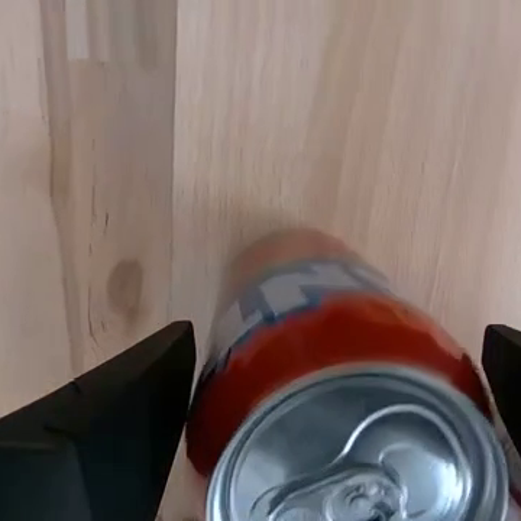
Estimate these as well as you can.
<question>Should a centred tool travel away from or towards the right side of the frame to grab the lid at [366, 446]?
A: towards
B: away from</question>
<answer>A</answer>
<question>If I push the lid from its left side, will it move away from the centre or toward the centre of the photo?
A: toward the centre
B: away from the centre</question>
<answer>B</answer>
